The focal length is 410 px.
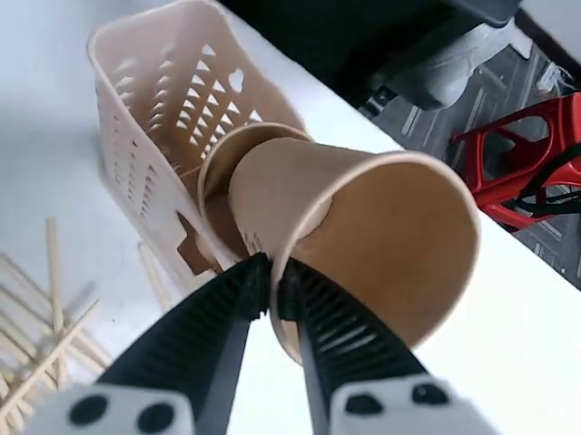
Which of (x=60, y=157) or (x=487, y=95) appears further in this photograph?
(x=487, y=95)

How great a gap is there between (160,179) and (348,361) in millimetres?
145

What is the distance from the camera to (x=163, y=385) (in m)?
0.08

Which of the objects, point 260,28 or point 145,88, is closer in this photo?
point 145,88

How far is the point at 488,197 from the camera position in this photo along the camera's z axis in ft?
4.05

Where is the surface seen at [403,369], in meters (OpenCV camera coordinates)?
(0.022, 0.032, 0.087)

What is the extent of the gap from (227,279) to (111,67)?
14.5cm

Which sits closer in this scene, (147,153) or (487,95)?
(147,153)

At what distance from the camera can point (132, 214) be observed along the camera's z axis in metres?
0.32

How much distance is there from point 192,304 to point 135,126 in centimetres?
10.8

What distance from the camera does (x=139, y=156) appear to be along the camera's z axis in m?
0.21

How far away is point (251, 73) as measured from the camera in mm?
220

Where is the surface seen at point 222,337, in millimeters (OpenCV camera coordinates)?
(-18, 28, 97)

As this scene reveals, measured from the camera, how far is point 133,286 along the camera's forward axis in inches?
12.30

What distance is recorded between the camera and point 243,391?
0.33 m

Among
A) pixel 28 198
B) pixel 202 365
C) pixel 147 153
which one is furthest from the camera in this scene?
pixel 28 198

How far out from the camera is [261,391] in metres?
0.33

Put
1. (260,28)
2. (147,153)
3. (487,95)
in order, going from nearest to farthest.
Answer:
(147,153) → (260,28) → (487,95)

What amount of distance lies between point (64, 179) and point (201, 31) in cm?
17.2

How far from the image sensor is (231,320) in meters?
0.10

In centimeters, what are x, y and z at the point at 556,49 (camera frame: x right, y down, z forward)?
(101.2, -66.6, 161.4)

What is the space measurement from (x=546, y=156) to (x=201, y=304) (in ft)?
4.00

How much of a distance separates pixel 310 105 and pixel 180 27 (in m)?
0.22
